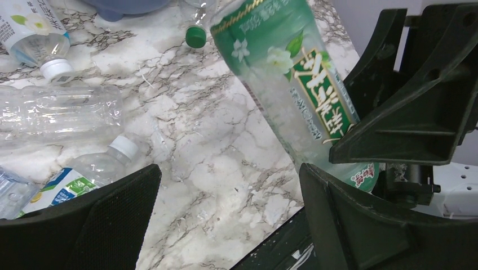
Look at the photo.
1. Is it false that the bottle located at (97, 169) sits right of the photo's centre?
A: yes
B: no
A
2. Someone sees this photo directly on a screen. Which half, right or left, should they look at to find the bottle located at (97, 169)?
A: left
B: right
A
